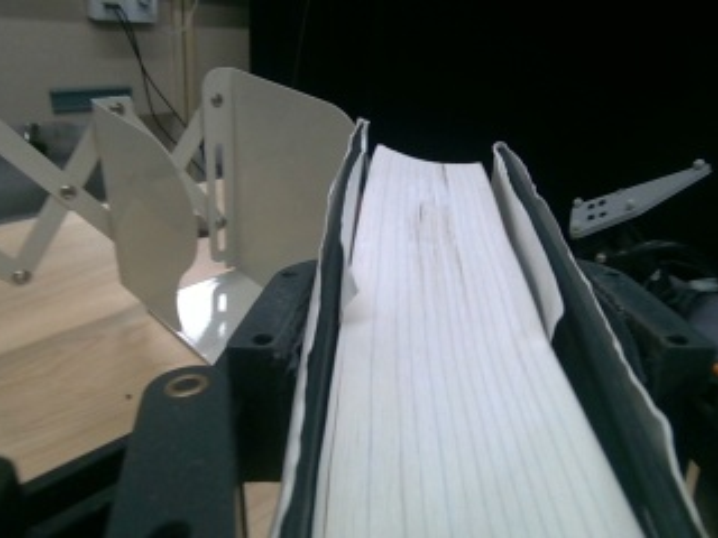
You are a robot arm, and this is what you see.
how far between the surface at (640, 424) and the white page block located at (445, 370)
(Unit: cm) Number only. 3
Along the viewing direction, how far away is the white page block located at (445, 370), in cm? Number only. 8
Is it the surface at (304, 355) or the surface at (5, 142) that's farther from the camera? surface at (5, 142)
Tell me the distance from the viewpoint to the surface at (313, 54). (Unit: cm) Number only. 150
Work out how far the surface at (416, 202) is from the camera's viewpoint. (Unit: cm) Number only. 14
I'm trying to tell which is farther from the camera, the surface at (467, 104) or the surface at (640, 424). surface at (467, 104)
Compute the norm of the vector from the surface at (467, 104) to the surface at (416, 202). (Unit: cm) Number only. 109
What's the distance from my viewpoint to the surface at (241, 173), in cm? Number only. 39
